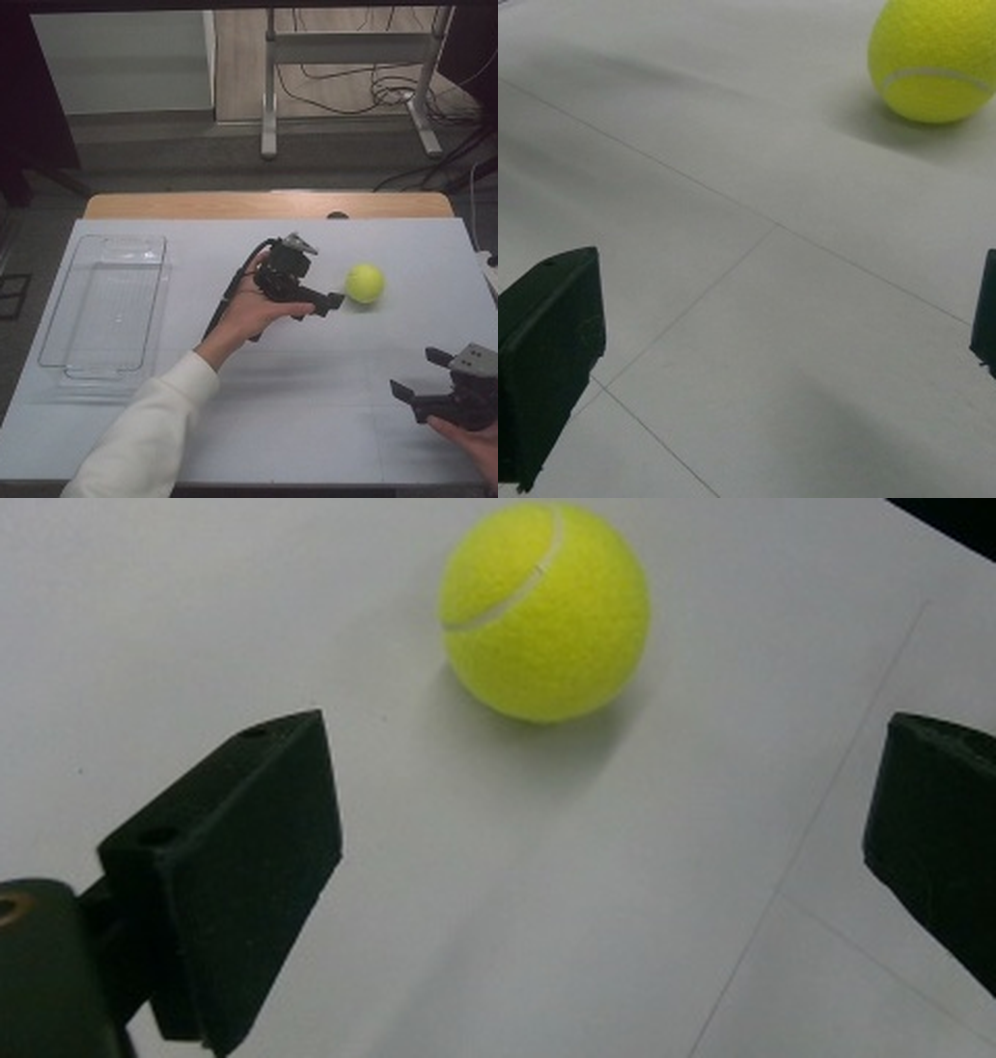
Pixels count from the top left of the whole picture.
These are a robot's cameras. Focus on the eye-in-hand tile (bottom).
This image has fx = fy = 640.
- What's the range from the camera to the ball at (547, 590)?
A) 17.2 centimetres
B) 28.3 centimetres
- A)
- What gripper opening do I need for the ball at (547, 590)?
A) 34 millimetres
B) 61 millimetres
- B)
